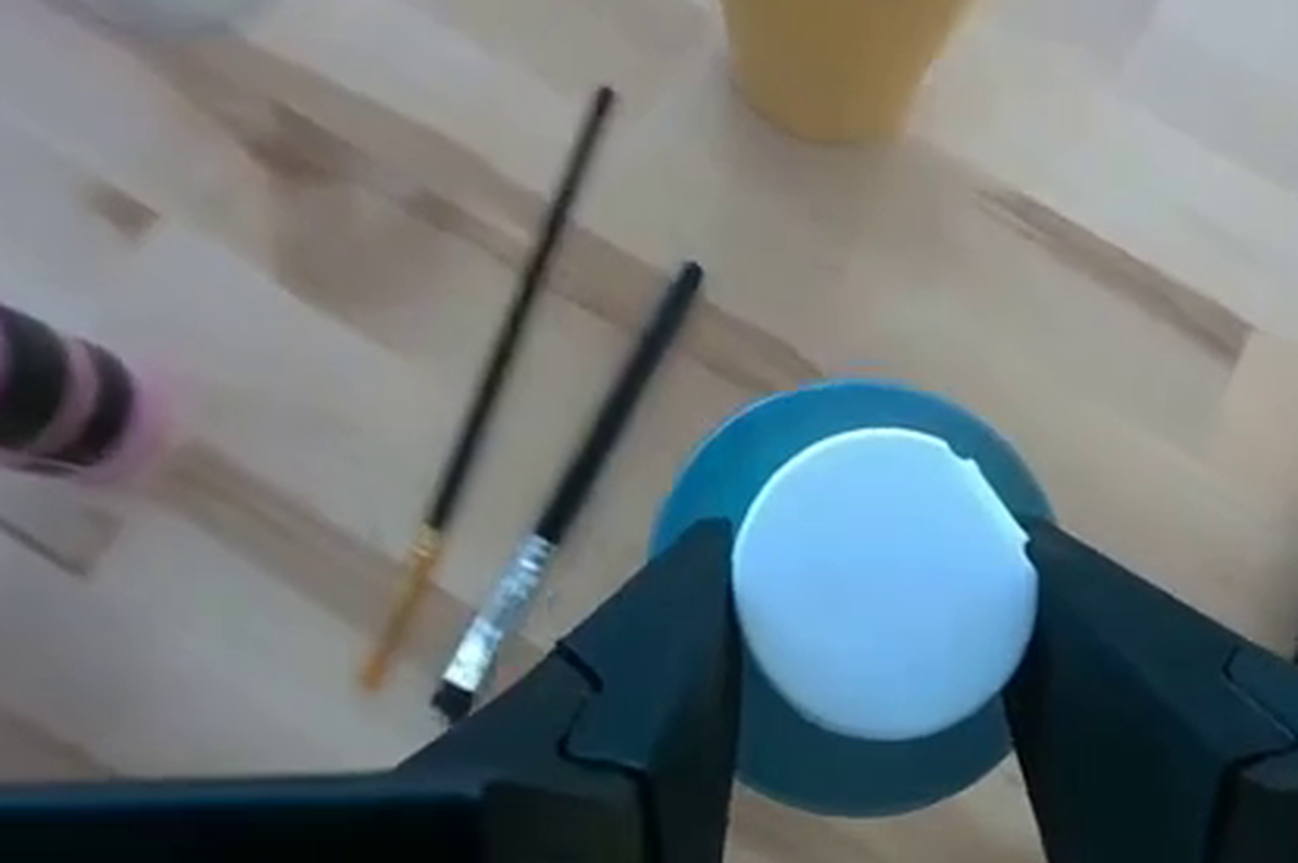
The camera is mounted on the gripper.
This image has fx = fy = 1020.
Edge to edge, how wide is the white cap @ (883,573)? 2.5 centimetres.
